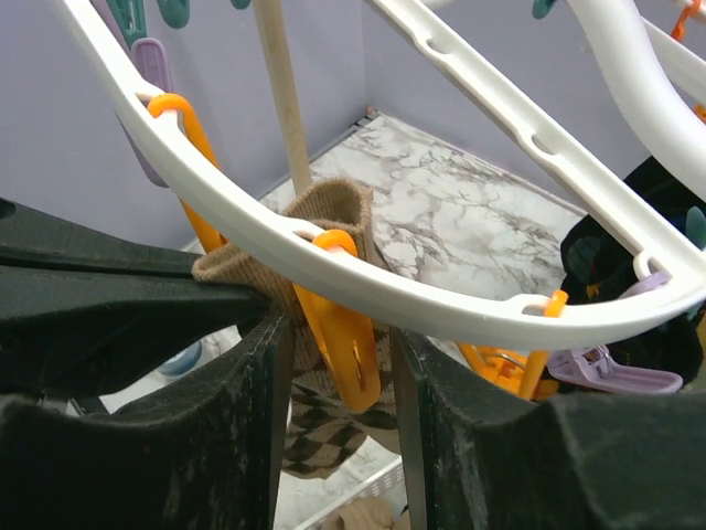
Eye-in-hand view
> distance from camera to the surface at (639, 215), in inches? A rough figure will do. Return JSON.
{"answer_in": 6}
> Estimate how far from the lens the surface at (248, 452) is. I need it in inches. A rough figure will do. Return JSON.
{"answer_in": 4}
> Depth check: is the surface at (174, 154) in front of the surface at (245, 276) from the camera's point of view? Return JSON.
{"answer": true}
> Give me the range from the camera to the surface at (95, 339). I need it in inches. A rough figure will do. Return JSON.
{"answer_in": 5}
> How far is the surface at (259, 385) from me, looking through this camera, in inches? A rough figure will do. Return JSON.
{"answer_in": 4}
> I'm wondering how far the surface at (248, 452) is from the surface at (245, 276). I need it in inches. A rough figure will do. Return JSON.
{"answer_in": 2}
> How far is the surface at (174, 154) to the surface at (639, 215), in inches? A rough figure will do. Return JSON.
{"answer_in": 6}
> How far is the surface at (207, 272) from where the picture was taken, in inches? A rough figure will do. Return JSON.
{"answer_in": 5}
